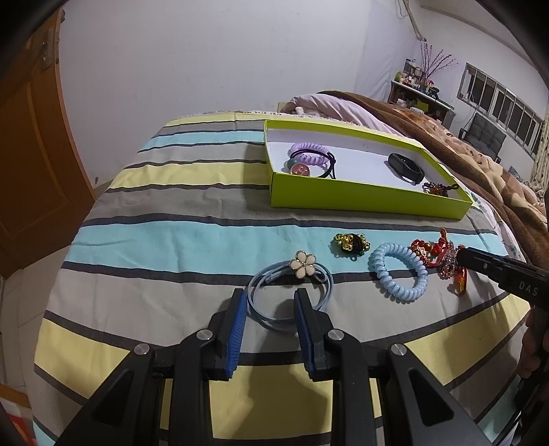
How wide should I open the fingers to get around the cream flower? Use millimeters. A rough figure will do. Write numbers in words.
sixteen millimetres

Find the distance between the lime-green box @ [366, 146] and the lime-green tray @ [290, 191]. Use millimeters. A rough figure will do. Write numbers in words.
two hundred nine millimetres

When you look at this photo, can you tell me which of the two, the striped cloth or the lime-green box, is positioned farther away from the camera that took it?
the lime-green box

